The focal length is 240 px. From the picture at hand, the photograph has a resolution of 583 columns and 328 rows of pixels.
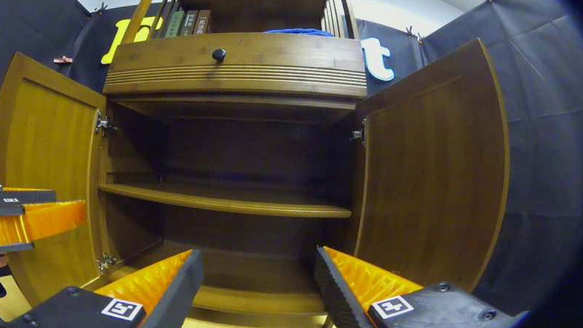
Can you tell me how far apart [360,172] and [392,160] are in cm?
9.5

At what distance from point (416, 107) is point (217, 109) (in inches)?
16.17

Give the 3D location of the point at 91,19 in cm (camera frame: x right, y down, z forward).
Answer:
(-109.1, -91.2, 70.3)

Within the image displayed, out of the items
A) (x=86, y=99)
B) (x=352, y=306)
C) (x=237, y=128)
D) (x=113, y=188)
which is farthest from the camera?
(x=237, y=128)

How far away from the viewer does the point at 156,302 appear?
76 mm

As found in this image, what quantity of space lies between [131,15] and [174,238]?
125.3 cm

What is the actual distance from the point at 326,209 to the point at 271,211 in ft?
0.33

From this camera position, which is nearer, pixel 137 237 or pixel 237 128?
pixel 137 237

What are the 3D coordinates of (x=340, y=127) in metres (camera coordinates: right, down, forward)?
(0.123, -0.099, 0.564)

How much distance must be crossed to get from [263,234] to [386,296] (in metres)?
0.76

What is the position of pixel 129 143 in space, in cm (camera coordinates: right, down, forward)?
(-42.2, -5.5, 50.6)

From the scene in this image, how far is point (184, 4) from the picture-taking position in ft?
2.16

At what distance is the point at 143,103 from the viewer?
433 millimetres

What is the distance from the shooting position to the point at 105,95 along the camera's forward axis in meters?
0.38

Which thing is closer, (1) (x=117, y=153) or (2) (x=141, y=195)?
(2) (x=141, y=195)

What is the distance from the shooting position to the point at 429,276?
205mm

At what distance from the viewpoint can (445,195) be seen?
211 mm

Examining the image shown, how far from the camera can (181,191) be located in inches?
19.73

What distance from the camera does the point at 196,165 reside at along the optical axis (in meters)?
0.77

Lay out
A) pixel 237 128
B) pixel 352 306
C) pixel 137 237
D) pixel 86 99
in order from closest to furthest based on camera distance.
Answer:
pixel 352 306, pixel 86 99, pixel 137 237, pixel 237 128

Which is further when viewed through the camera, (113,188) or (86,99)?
(113,188)

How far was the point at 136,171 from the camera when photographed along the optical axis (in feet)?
1.82

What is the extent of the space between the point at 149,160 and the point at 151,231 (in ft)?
0.91
